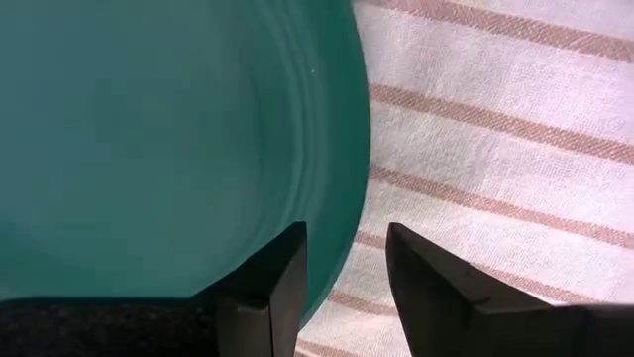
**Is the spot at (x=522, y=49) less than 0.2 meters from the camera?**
yep

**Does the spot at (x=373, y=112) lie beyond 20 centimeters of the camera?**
nope

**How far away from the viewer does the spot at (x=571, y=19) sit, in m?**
0.10 meters

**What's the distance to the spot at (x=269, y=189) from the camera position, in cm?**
14 centimeters

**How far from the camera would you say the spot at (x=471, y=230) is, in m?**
0.13 meters

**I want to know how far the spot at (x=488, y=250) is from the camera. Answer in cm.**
13 centimeters

